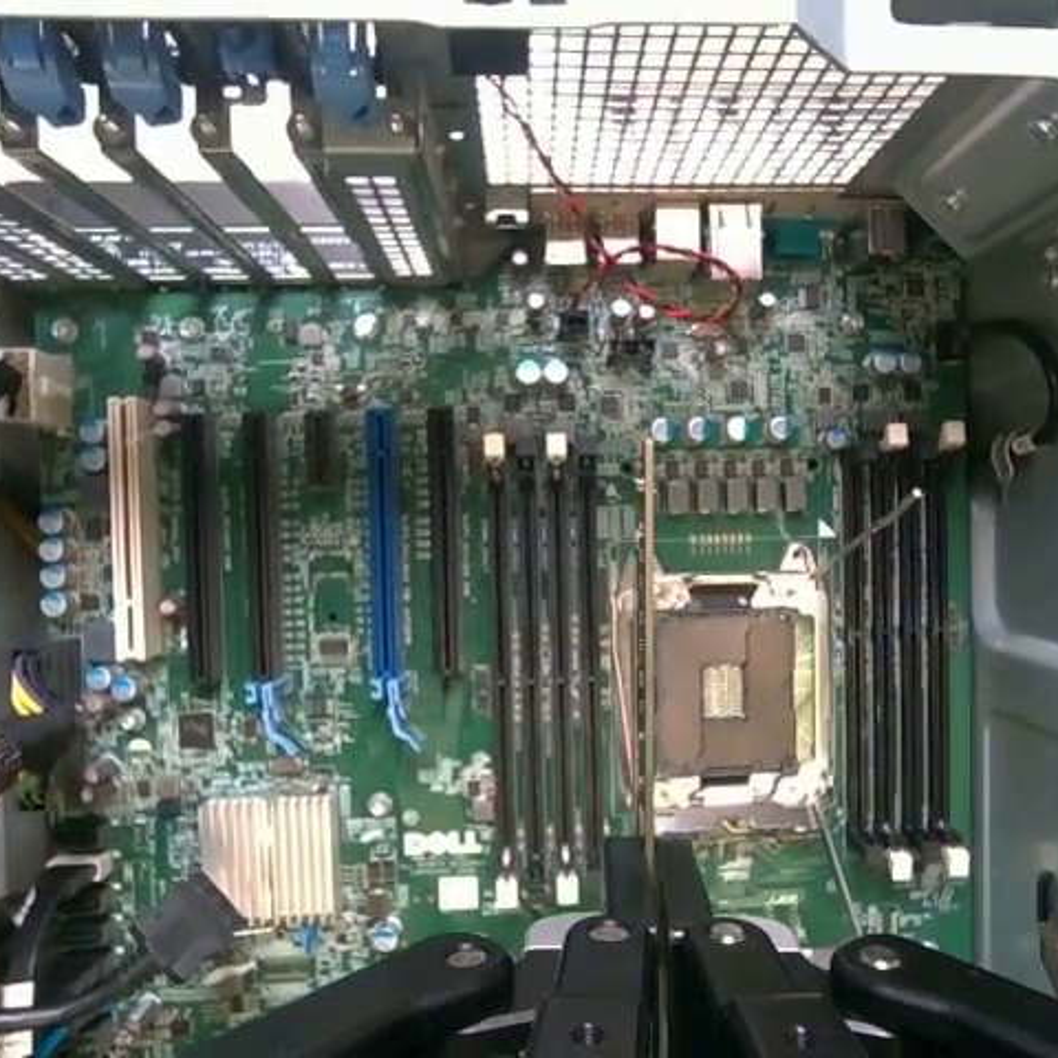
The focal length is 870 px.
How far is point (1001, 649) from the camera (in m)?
0.30
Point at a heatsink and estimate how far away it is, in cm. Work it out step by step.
Position in the image: (270, 849)
Opposite edges: (204, 863), (339, 856)
Apparent size = √((339 − 204)² + (863 − 856)²) = 135 px
True size ≈ 4.5 cm
Distance = focal length × true size ÷ apparent size = 870 × 4.5 ÷ 135 = 29.0 cm
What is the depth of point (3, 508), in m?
0.28
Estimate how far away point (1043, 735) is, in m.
0.28
